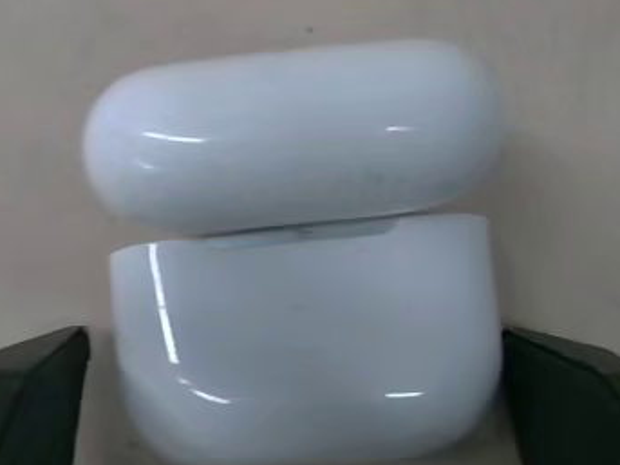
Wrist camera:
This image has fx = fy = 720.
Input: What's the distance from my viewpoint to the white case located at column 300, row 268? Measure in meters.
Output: roughly 0.085 m
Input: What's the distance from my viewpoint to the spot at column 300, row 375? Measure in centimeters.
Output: roughly 8.2 cm
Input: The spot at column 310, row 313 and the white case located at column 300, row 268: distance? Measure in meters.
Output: roughly 0.005 m
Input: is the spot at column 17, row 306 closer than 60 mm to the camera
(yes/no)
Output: no
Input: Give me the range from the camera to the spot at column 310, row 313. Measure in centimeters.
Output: roughly 8.4 cm
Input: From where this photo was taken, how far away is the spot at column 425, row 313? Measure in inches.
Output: roughly 3.3 in
